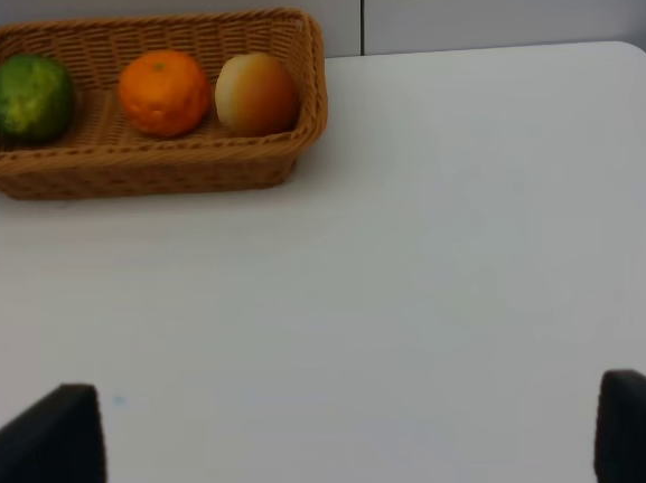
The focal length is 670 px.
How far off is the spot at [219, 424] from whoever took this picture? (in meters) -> approx. 0.412 meters
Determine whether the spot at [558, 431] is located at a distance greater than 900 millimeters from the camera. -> no
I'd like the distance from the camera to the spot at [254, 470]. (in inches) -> approx. 15.4 inches
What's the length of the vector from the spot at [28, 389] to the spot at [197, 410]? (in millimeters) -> approx. 114 millimeters
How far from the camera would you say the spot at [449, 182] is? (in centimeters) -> approx. 54.2 centimeters
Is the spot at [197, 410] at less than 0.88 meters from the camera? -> yes
